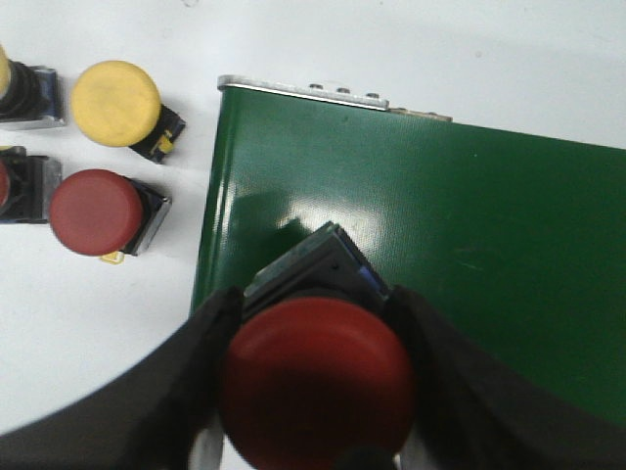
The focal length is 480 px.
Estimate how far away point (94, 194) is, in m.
0.210
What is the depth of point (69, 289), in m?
0.283
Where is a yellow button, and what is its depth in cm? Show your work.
Position in the image: (115, 100)
Opposite edges: (115, 61), (115, 146)
Size in the image = 146 - 61 = 85 px
Physical size: about 3.7 cm
Depth = focal length * physical size / size in the image = 480 * 3.7 / 85 = 20.9 cm
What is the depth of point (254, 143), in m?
0.225
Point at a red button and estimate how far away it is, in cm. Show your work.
Position in the image: (96, 211)
Opposite edges: (63, 244), (127, 180)
Size in the image = sqrt((127 - 63)^2 + (244 - 180)^2) = 91 px
Physical size: about 3.8 cm
Depth = focal length * physical size / size in the image = 480 * 3.8 / 91 = 20.0 cm
